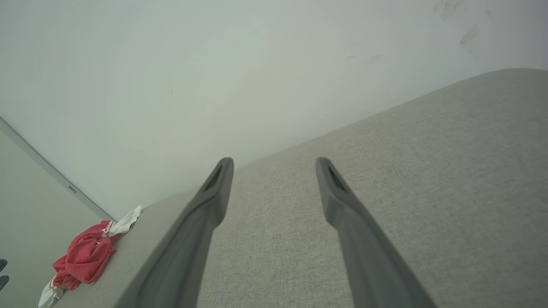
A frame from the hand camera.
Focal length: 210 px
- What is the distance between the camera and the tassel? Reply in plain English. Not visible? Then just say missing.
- missing
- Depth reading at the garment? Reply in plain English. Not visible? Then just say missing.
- 409 millimeters.
